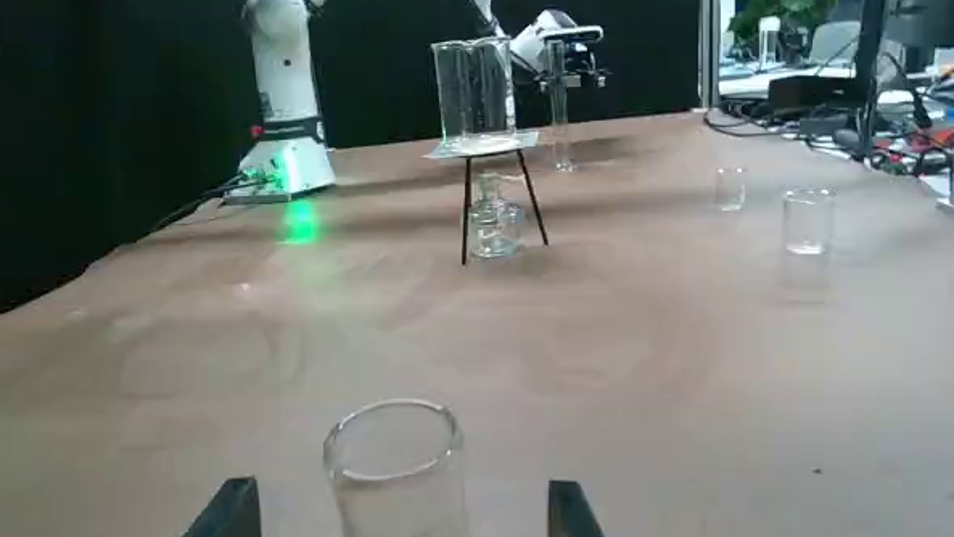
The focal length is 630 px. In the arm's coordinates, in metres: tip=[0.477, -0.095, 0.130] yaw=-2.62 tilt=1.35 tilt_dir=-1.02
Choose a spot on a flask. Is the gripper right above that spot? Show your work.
Flask: pixel (396, 532)
Going straight down, the gripper lands: below the picture
Gap right in the picture ≈ -0.008 m
Gap up in the picture ≈ 0.020 m
Picture right, in the arm's axes = (cos(yaw), sin(yaw)) = (cos(-2.62), sin(-2.62)) = (-0.867, -0.498)
Picture up, in the arm's axes = (-sin(yaw), cos(yaw)) = (0.498, -0.867)
Move = gap right · picture right + gap up · picture up = -0.008 · (-0.867, -0.498) + 0.020 · (0.498, -0.867) = (0.017, -0.013) m
Goal = tip + move = (0.477, -0.095) + (0.017, -0.013) = (0.494, -0.108) m
Length of the move = √(0.017² + (-0.013)²) = 0.021 m
Lined up (within 0.02 m)? 0.021 ≥ 0.02, so no
